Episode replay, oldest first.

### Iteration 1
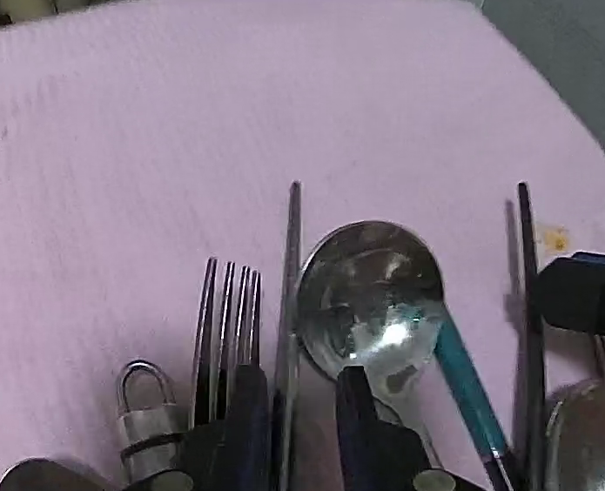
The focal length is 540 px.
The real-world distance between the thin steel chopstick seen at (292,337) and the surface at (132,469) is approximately 2.1 in.
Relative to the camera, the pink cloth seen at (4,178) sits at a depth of 5.8 in.
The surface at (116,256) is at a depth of 5.7 in.
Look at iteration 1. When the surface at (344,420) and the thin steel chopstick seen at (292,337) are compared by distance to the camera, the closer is the surface at (344,420).
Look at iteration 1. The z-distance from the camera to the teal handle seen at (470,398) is 5.5 in.

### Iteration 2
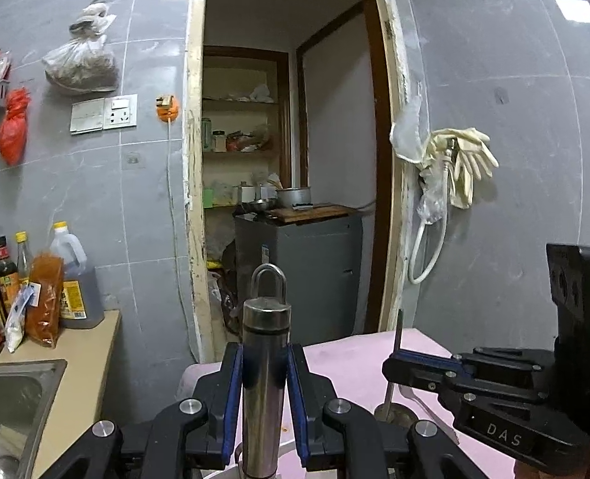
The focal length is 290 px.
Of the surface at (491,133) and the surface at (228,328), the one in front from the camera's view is the surface at (491,133).
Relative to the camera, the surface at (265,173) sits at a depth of 84.0 in.
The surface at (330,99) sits 61.9 in from the camera.
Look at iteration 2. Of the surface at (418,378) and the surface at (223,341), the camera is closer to the surface at (418,378).
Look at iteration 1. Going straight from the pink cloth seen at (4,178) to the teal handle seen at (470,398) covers 6.1 in.
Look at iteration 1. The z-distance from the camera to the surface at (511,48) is 9.5 in.
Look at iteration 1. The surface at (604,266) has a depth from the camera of 5.1 in.
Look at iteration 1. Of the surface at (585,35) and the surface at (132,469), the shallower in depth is the surface at (132,469).
